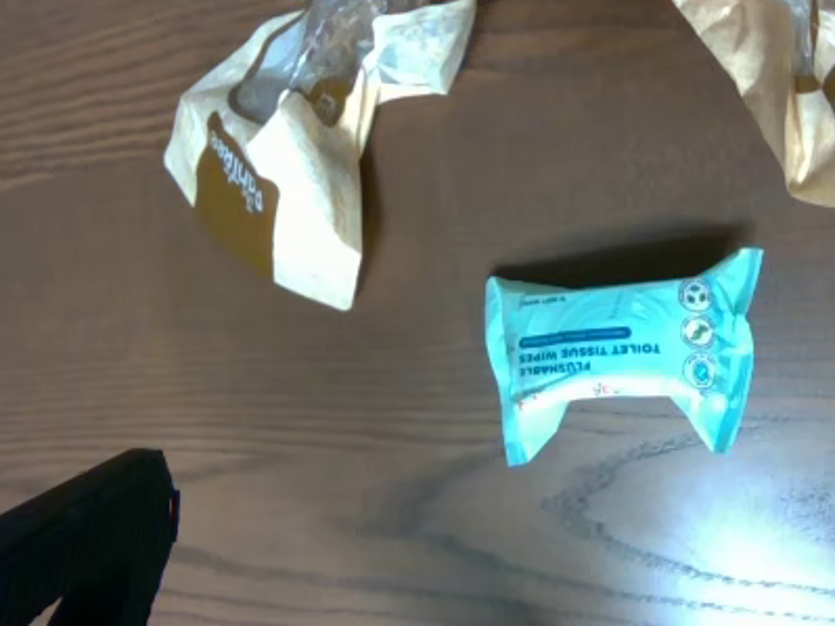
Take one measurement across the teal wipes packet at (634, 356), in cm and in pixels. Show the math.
Actual span ≈ 11.2 cm
Opposite edges: (492, 365), (753, 349)
Span in the image = √((753 − 492)² + (365 − 349)²) = 261 px
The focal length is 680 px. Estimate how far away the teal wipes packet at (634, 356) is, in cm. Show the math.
Depth = focal length × actual span ÷ span in the image = 680 × 11.2 ÷ 261 = 29.2 cm
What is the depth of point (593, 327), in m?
0.28
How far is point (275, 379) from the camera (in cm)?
37.8
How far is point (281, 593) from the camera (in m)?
0.38
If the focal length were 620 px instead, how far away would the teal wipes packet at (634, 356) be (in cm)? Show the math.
Depth = focal length × actual span ÷ span in the image = 620 × 11.2 ÷ 261 = 26.6 cm
